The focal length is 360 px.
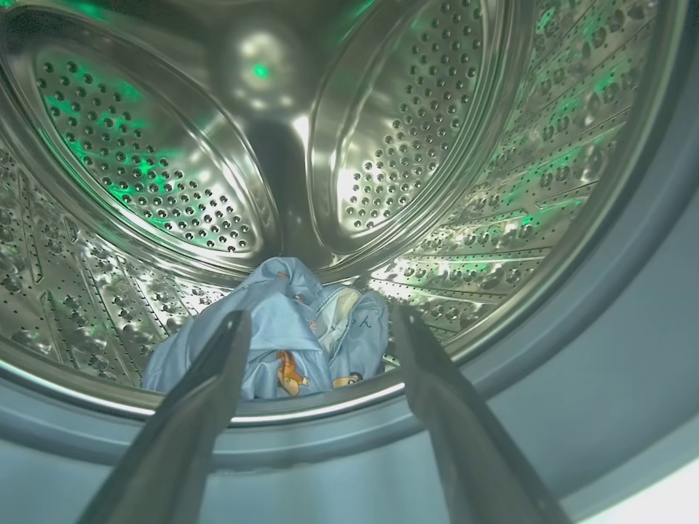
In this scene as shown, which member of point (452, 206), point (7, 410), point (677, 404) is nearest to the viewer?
point (677, 404)

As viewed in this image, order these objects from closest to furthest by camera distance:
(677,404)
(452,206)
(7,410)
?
(677,404)
(7,410)
(452,206)

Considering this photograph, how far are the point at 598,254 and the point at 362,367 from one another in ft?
0.504

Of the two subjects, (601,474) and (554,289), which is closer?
(601,474)

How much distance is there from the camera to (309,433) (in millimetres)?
198

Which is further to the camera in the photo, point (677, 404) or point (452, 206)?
point (452, 206)

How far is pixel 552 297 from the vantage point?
0.542 feet

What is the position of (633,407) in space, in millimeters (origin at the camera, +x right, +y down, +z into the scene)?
(94, 48, 120)

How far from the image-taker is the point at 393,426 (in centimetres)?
19.0

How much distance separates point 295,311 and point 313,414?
0.215 ft

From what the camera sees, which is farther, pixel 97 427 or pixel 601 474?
pixel 97 427

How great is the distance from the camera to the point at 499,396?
16.4 cm

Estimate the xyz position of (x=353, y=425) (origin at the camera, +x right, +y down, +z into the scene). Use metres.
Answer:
(0.002, 0.089, 0.198)

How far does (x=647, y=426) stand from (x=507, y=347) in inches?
2.46

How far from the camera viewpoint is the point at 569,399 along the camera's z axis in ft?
0.461

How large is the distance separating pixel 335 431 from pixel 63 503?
0.403 ft

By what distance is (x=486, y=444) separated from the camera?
0.212ft

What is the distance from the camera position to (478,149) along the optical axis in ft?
1.186

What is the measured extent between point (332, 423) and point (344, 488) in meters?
0.038

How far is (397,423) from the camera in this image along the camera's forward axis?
0.190 metres

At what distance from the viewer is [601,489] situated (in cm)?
12.0

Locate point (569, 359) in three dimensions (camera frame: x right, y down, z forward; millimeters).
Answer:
(88, 39, 148)

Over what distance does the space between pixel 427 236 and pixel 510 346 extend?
0.770 ft
